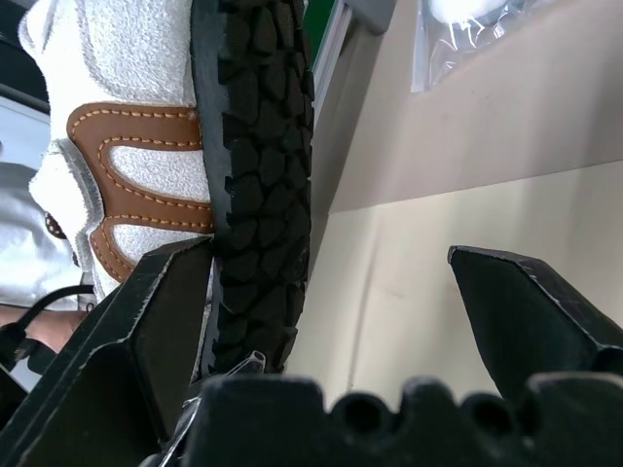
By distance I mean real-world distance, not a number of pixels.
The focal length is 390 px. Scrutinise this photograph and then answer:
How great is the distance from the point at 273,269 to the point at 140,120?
0.166 ft

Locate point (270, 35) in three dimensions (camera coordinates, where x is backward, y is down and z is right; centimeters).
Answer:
(-8.6, -4.4, -0.8)

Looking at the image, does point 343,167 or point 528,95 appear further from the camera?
point 343,167

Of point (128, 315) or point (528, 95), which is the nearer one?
point (128, 315)

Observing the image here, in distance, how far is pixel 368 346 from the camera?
30.4cm

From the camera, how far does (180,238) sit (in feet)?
0.336

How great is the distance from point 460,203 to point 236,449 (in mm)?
265

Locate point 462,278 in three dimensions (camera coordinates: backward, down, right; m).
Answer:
(-0.101, 0.012, 0.041)

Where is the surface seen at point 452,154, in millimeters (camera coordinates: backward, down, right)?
(-297, -61, 111)

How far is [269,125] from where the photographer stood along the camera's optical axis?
0.306 ft

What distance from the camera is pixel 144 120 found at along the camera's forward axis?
90 mm

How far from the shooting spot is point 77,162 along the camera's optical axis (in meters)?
0.096

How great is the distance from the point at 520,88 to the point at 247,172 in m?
0.250

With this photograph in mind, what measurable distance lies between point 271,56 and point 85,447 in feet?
0.266

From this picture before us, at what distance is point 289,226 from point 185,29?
53 millimetres

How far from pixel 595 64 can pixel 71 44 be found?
26.8 centimetres

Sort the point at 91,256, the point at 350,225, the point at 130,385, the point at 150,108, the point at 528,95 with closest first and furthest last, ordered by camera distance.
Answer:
the point at 130,385 → the point at 150,108 → the point at 91,256 → the point at 528,95 → the point at 350,225

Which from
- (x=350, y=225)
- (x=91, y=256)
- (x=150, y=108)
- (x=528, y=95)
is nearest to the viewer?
(x=150, y=108)

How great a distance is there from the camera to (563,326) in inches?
2.58

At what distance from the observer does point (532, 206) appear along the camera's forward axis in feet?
0.755

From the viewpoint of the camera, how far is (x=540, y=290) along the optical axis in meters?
0.071

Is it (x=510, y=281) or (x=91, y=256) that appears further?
(x=91, y=256)

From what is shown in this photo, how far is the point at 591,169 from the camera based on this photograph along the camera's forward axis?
0.690 feet
